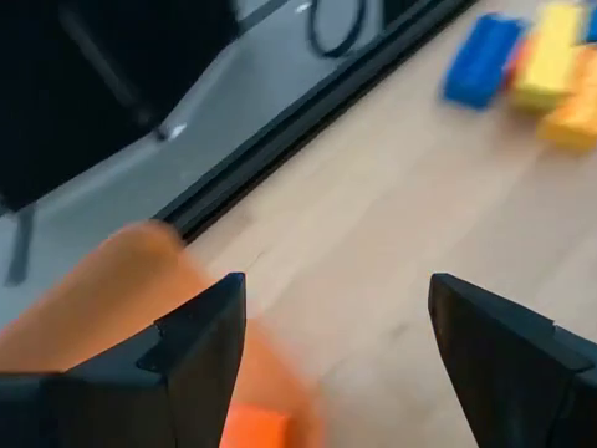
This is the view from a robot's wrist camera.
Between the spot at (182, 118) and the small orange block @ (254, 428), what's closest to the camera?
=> small orange block @ (254, 428)
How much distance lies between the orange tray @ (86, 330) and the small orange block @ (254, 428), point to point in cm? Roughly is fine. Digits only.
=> 10
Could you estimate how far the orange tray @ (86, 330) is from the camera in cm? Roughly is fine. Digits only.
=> 21
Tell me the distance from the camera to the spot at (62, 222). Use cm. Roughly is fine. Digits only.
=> 133
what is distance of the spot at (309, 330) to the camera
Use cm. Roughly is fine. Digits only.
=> 22
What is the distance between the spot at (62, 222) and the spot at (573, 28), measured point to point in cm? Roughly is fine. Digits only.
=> 145
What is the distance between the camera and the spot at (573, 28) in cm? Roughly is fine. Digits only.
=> 23
